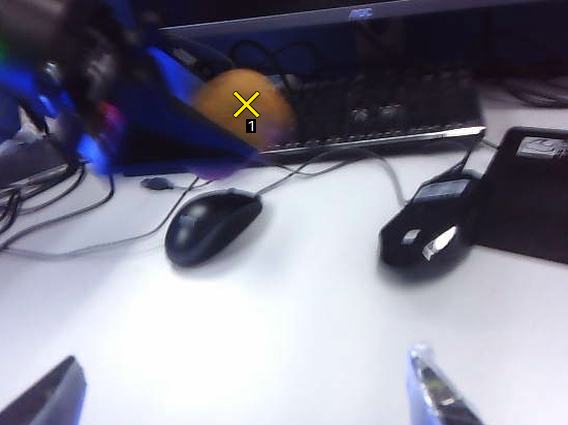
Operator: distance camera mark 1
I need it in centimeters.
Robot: Looks like 27.7cm.
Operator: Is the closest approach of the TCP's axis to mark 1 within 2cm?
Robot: No.
